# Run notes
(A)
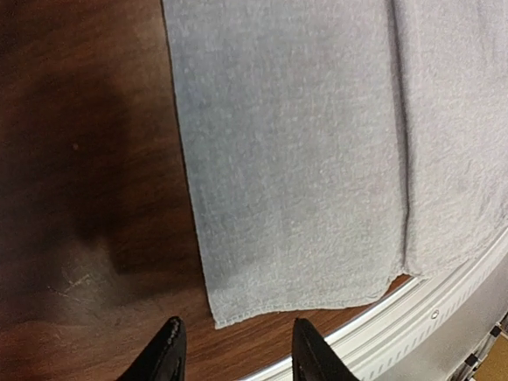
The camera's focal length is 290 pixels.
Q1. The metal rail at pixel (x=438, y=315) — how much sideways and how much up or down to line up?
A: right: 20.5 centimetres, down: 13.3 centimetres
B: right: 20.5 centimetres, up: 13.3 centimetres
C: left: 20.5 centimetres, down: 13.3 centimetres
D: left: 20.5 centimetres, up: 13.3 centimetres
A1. A: right: 20.5 centimetres, down: 13.3 centimetres

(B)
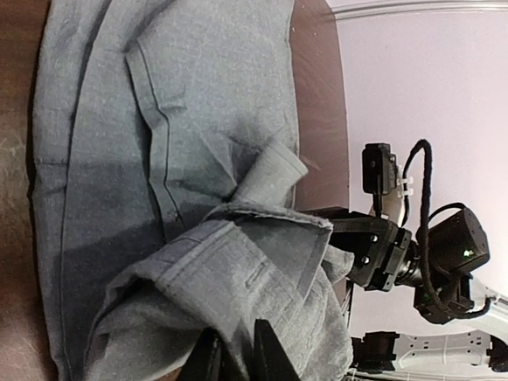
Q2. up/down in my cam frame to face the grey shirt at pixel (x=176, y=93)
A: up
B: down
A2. A: up

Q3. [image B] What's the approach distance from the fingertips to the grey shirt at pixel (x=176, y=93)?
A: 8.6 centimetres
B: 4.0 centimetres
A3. A: 8.6 centimetres

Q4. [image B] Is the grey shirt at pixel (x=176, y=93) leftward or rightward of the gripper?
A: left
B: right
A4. A: left

